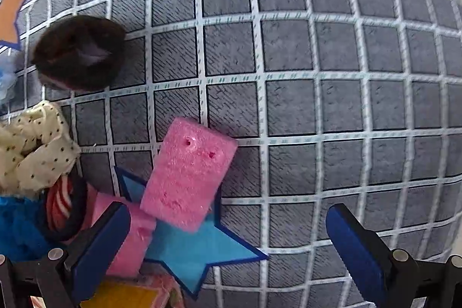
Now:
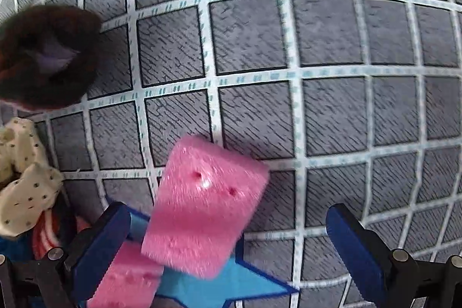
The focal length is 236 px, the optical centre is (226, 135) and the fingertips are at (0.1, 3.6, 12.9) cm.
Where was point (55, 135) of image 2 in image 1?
[77, 117]
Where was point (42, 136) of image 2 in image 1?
[66, 117]
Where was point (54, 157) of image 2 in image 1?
[75, 134]
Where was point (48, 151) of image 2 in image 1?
[70, 129]
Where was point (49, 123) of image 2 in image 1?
[74, 106]
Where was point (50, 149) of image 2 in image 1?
[73, 127]
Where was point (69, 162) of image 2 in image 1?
[87, 139]
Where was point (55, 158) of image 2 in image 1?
[75, 135]
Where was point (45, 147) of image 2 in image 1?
[68, 125]
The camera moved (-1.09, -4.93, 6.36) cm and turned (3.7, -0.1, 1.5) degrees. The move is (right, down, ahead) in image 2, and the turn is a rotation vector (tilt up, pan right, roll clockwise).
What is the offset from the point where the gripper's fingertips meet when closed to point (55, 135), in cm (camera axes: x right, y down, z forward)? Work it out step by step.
In image 1: (77, 117)
Lens distortion: too large to triangulate
Depth ~ 13.4 cm
Right of the camera ~ -12.1 cm
Down from the camera ~ 0.0 cm
Offset = (right, down, depth) - fingertips = (-12.1, 0.0, 13.4) - (0.1, 3.6, 12.9) = (-12.2, -3.6, 0.5) cm
Would the fingertips close on that exact spot? no
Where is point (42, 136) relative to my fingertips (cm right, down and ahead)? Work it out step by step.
In image 1: (66, 117)
Lens distortion: too large to triangulate
Depth ~ 14.0 cm
Right of the camera ~ -14.1 cm
Down from the camera ~ 0.1 cm
Offset = (right, down, depth) - fingertips = (-14.1, 0.1, 14.0) - (0.1, 3.6, 12.9) = (-14.2, -3.5, 1.1) cm
Would the fingertips close on that exact spot? no
